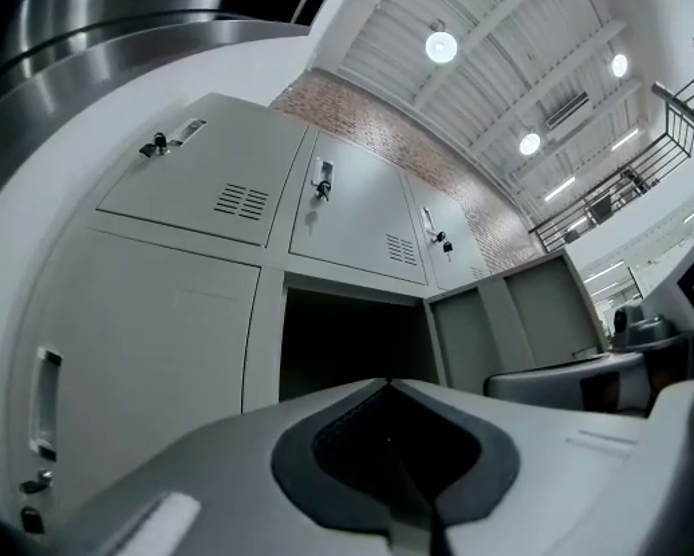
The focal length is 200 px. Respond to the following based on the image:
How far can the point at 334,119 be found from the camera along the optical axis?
1.488 m

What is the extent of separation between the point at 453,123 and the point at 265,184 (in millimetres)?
4802

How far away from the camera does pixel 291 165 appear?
363 millimetres

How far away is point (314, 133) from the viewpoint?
0.458 m

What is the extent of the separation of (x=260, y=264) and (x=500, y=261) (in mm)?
2221

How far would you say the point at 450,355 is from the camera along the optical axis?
0.294 meters

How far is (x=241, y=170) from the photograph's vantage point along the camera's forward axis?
304 millimetres

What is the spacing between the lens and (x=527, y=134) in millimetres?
2905

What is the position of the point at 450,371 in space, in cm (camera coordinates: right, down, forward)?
(16.6, 15.6, 28.4)

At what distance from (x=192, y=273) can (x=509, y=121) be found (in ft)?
18.511

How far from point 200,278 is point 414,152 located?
2444mm

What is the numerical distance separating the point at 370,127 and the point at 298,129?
5.794 feet

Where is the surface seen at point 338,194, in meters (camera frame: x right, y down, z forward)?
(-0.020, -0.162, 0.381)

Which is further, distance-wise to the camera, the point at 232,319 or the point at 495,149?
the point at 495,149

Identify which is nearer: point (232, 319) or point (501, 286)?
point (232, 319)

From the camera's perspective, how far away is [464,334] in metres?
0.287

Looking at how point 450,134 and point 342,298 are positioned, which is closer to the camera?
point 342,298

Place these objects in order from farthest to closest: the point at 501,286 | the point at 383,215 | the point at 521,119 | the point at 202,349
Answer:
1. the point at 521,119
2. the point at 383,215
3. the point at 501,286
4. the point at 202,349

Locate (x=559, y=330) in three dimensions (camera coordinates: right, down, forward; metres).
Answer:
(0.295, 0.076, 0.186)

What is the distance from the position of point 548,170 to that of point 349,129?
5.569 meters

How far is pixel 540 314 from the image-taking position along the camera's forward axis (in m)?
0.214

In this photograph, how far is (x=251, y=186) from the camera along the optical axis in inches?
11.72

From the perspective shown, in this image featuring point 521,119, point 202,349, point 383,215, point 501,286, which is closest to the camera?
point 202,349
